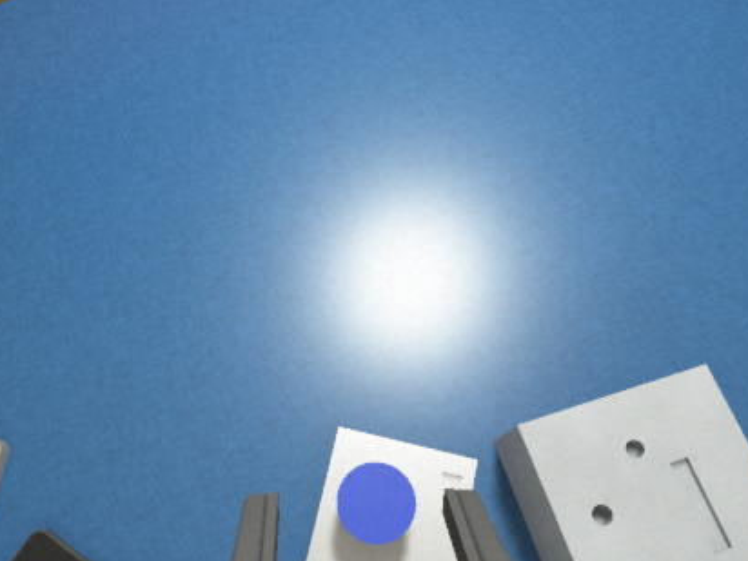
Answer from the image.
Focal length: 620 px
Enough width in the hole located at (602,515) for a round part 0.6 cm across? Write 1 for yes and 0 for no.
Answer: 1
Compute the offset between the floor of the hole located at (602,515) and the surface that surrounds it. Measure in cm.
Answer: approximately 1.2 cm
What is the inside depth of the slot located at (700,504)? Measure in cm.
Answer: approximately 0.4 cm
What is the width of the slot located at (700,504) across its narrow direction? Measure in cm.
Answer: approximately 1.1 cm
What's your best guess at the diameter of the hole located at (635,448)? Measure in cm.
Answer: approximately 1.1 cm
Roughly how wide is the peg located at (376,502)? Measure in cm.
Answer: approximately 5.0 cm
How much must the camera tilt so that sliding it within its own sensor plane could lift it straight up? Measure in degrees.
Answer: approximately 67°
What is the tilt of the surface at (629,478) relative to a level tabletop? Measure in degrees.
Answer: approximately 0°
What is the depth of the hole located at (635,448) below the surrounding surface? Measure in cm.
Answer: approximately 0.9 cm
